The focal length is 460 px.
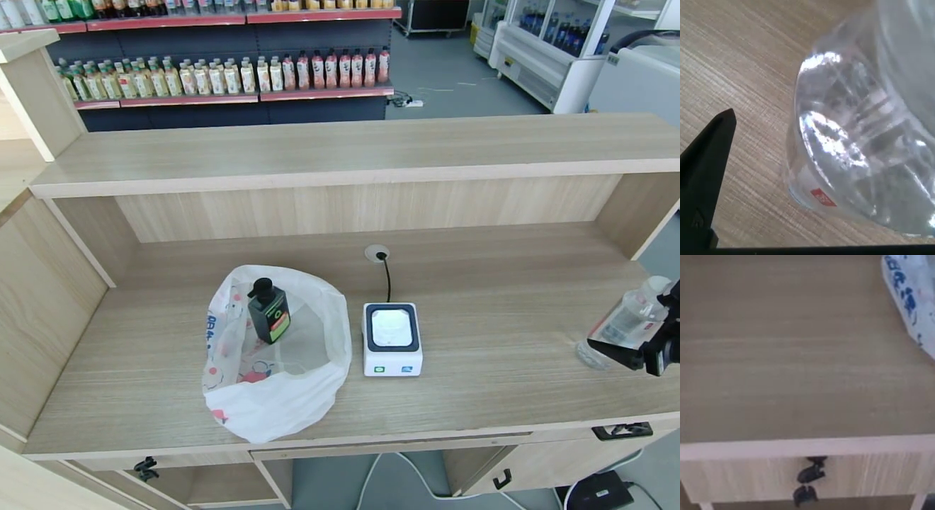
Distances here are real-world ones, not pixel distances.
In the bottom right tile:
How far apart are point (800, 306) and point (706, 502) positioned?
253 millimetres

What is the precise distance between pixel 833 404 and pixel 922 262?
0.21 m

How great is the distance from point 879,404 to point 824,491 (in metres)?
0.13

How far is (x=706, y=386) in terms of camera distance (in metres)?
0.47

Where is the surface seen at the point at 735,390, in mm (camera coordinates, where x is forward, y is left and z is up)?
(465, 71, -9)

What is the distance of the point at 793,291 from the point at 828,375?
138 mm

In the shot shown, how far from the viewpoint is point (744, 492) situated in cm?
51.5

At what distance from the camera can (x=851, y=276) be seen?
587 mm

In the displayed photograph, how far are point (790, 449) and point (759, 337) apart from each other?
0.468 ft

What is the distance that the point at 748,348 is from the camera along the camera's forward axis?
1.654 feet

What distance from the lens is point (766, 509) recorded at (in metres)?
0.98

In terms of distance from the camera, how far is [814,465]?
469mm

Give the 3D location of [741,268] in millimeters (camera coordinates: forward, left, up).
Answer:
(594, 81, 139)

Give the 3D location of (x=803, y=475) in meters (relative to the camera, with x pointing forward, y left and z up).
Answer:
(0.472, 0.004, -0.096)

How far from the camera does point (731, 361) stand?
1.613ft

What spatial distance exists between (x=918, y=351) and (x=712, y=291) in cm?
24.9

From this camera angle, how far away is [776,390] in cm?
46.6

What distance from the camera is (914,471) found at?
0.51 metres
